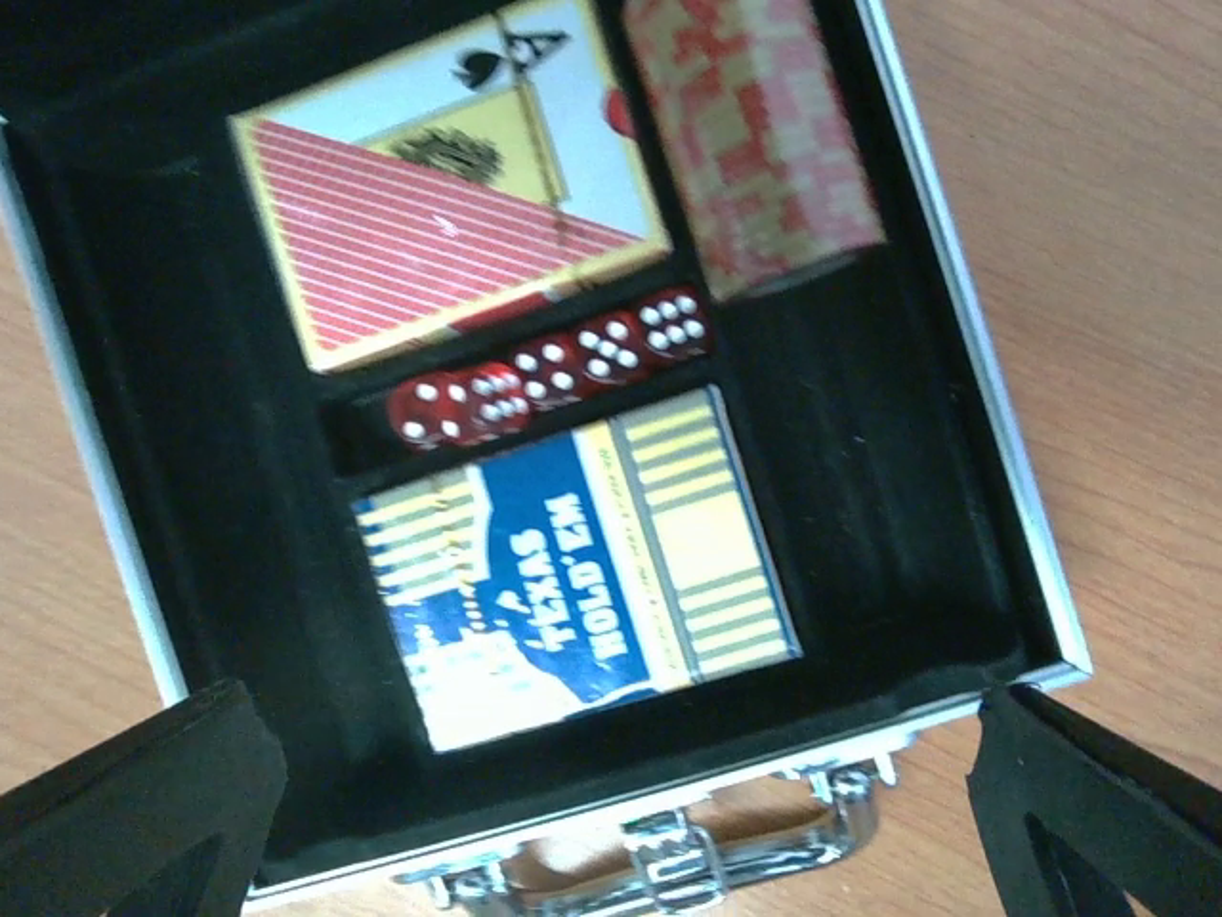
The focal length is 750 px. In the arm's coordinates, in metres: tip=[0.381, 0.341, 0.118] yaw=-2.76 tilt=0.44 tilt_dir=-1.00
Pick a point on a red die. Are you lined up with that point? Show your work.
Red die: pixel (608, 342)
Spot straight below the gripper: (652, 598)
Gap right in the picture ≈ -0.011 m
Gap up in the picture ≈ 0.059 m
Picture right, in the arm's axes = (cos(yaw), sin(yaw)) = (cos(-2.76), sin(-2.76)) = (-0.928, -0.372)
Picture up, in the arm's axes = (-sin(yaw), cos(yaw)) = (0.372, -0.928)
Move = gap right × picture right + gap up × picture up = -0.011 × (-0.928, -0.372) + 0.059 × (0.372, -0.928) = (0.032, -0.051) m
Target = tip + move = (0.381, 0.341) + (0.032, -0.051) = (0.413, 0.290) m
Distance to move = √(0.032² + (-0.051)²) = 0.060 m
Lined up (within 0.02 m)? 0.060 ≥ 0.02, so no
